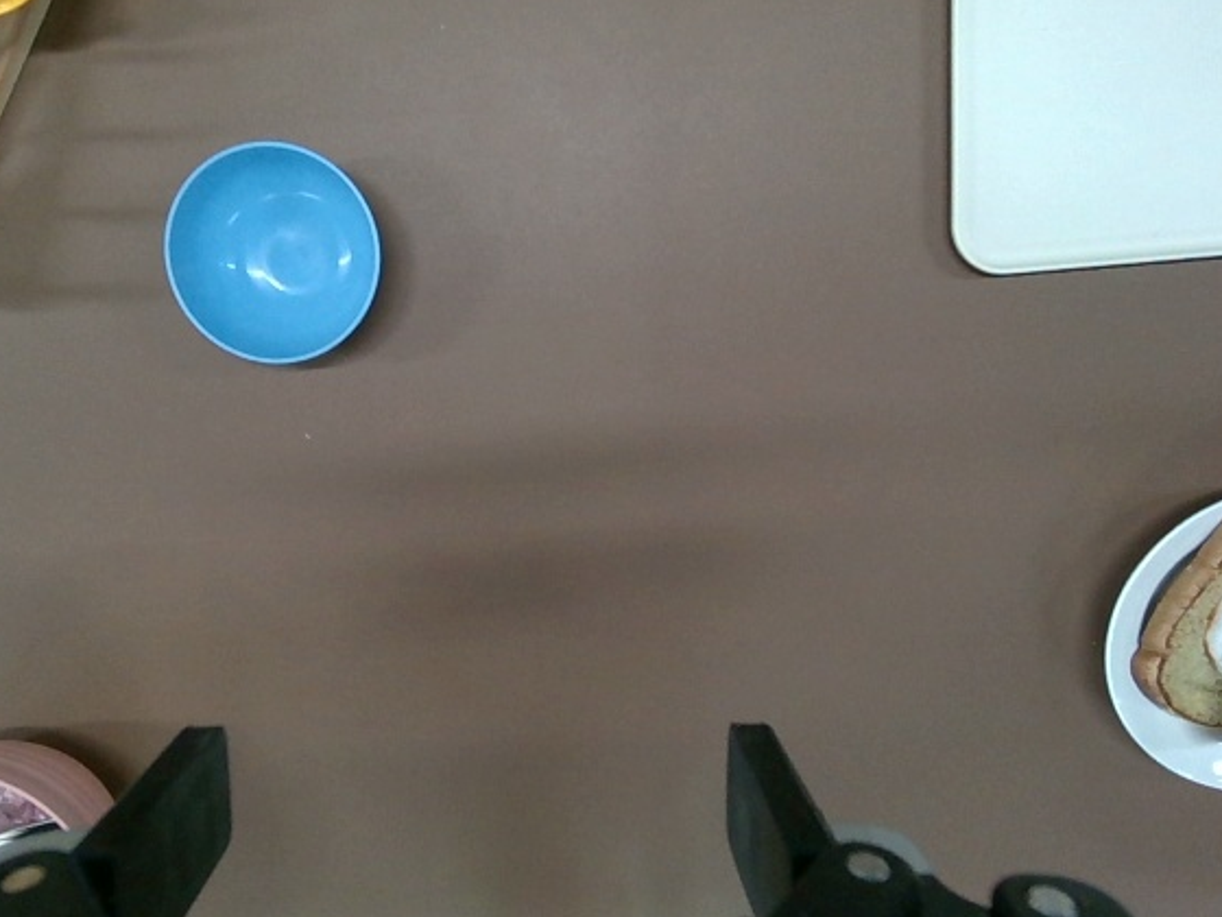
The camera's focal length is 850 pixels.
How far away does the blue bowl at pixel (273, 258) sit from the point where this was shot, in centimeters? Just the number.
55.9

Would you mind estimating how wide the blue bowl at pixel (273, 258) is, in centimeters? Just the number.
13.1

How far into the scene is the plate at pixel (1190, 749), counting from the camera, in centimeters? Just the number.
58.8

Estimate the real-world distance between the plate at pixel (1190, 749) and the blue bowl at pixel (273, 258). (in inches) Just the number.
28.3

